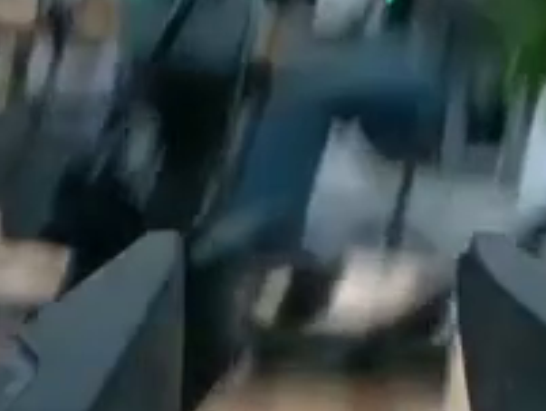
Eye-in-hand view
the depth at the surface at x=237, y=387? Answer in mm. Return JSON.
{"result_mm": 715}
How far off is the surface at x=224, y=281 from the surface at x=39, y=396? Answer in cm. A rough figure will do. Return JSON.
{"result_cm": 34}
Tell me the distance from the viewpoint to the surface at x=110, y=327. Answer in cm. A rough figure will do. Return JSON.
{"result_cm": 8}
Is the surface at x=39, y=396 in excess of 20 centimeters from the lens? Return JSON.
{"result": false}
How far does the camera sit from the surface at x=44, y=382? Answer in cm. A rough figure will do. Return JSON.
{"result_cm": 7}
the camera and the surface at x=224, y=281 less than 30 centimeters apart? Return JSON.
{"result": false}
